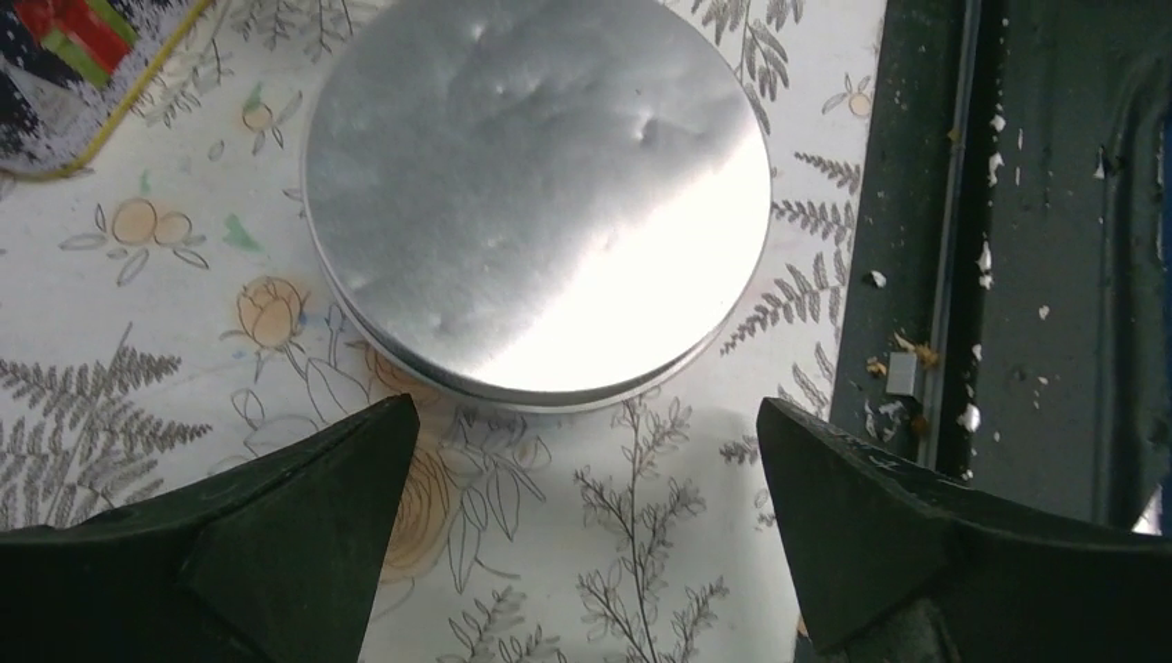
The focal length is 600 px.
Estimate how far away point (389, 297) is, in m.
0.097
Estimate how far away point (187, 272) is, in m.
0.156
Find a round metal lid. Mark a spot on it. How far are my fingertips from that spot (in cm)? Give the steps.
Where the fingertips would meet: at (580, 412), depth ≈ 14.9 cm
Round metal lid: at (535, 173), depth ≈ 10.3 cm
Ahead = object depth − fingertip depth = 10.3 − 14.9 = -4.6 cm
Right of the fingertips ≈ -0.7 cm
Down from the fingertips ≈ -4.7 cm
Straight-line distance = √(ahead² + right² + down²) = √((-4.6)² + (-0.7)² + (-4.7)²) = 6.6 cm
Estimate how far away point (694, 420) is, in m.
0.162
